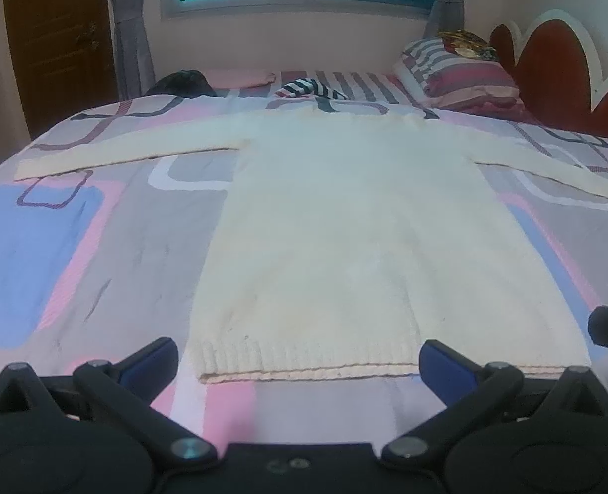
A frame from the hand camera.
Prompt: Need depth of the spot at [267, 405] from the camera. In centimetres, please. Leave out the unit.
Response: 24

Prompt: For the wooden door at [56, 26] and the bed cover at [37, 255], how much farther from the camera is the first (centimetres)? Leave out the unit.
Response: 127

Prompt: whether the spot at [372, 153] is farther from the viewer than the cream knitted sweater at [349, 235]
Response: yes

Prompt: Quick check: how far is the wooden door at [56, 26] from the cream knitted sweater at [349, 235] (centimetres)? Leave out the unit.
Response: 242

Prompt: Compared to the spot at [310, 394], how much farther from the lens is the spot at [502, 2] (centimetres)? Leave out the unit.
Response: 146

